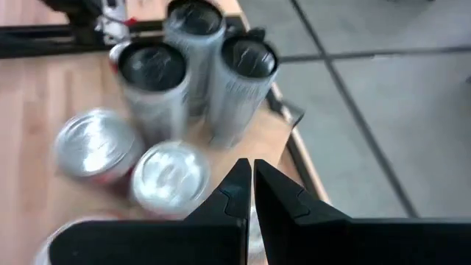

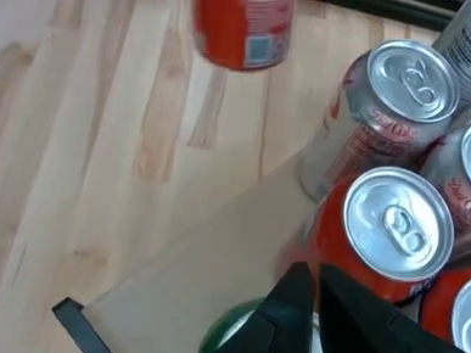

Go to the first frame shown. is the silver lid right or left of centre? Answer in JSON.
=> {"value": "left"}
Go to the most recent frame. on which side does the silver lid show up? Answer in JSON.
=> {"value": "right"}
